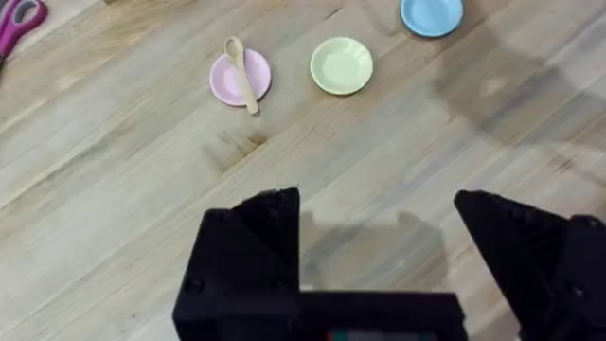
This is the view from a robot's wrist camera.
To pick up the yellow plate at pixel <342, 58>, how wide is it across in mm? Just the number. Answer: 78
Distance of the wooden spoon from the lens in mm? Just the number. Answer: 463
